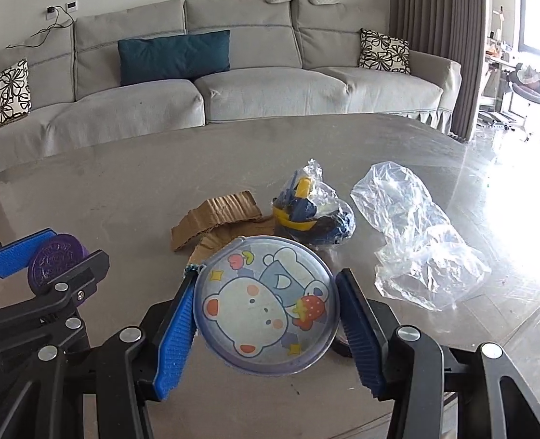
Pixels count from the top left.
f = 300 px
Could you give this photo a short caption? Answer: Gripper holding a round cartoon case
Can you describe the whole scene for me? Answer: A black gripper with blue pads holds a round case with a cartoon design above a greyish tabletop. Behind the case are a crumpled clear plastic wrapper, a piece of brown cardboard and a wrapper with blue and yellow on it. A grey sofa with a teal cushion and patterned cushions stands in the background.
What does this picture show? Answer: It shows a black and blue gripper holding a round, cartoon-decorated case over a table littered with wrappers, with a grey sofa behind.
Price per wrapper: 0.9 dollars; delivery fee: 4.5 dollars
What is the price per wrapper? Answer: 0.9 dollars
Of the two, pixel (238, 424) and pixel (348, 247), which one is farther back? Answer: pixel (348, 247)
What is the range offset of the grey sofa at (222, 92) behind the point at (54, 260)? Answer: approx. 1061 mm
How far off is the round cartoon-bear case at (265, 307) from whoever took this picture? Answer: approx. 101 mm
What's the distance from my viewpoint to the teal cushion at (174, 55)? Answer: approx. 1369 mm
